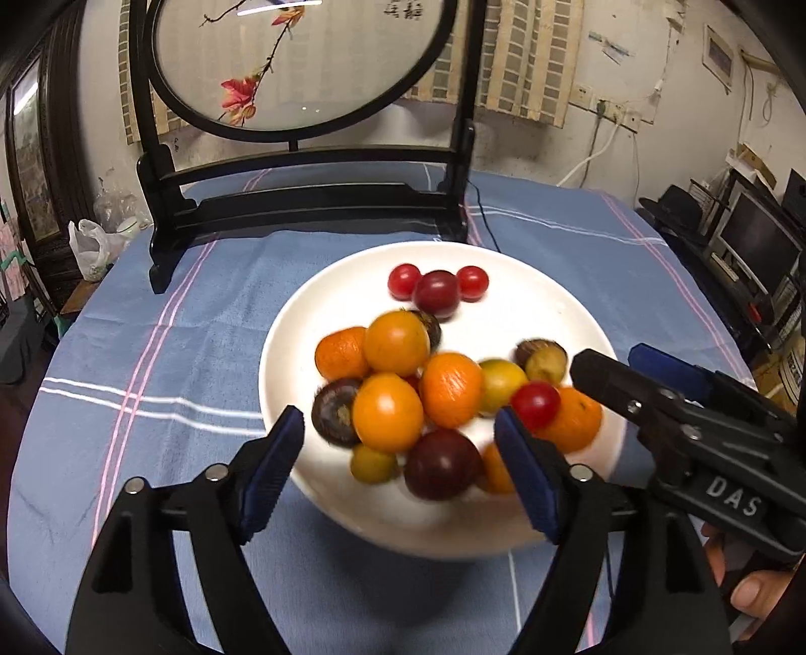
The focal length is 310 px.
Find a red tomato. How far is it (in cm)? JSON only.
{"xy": [404, 276], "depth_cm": 25.4}
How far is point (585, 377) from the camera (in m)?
0.111
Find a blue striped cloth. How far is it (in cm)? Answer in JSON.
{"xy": [149, 390], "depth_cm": 18.8}
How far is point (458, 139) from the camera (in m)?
0.261
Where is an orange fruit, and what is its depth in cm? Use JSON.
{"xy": [387, 410], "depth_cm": 13.7}
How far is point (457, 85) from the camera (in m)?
0.654
